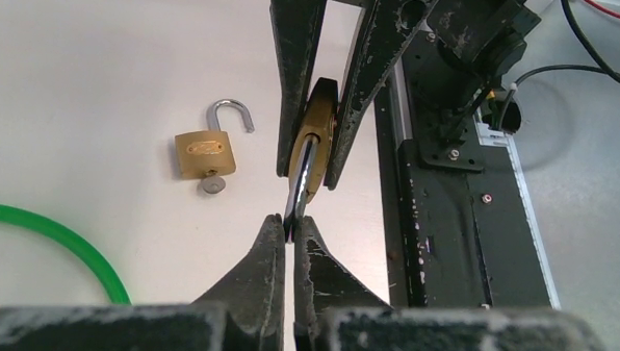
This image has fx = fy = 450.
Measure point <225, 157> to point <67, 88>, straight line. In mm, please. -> 169 mm.
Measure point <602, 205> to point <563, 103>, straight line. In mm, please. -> 140 mm.
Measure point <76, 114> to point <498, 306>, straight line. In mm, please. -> 410 mm.
